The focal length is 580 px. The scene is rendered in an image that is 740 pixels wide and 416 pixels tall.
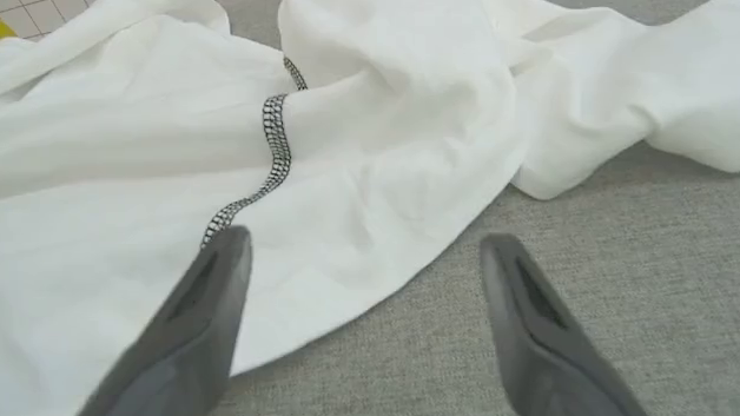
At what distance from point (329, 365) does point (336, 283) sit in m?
0.026

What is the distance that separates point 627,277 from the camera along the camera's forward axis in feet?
0.548

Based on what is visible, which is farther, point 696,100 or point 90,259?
point 90,259

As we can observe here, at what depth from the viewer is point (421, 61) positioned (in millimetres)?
209

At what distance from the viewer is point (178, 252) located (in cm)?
20.3

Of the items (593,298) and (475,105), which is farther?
(475,105)

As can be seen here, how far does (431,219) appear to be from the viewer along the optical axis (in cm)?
19.1

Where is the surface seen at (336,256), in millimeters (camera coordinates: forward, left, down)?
(190, 11, 16)

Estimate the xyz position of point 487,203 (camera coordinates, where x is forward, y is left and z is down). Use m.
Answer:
(0.191, -0.038, -0.001)

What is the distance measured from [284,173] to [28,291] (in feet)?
0.335

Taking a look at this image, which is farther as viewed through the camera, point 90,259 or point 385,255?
point 90,259

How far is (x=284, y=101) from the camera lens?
0.734 ft

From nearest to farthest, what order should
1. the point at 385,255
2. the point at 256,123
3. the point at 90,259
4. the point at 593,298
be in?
the point at 593,298
the point at 385,255
the point at 90,259
the point at 256,123

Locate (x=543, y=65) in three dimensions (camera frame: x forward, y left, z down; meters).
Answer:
(0.211, -0.063, -0.051)

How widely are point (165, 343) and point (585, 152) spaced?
0.147 metres

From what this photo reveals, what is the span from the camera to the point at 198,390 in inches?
3.03

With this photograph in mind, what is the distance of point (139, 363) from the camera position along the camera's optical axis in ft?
0.235

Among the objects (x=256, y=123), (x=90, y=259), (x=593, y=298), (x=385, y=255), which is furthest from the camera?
(x=256, y=123)

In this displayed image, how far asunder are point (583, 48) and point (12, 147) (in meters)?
0.244

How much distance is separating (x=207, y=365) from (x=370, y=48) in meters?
0.159

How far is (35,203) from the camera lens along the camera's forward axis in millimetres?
244

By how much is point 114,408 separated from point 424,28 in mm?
194

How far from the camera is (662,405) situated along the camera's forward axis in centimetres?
14.2
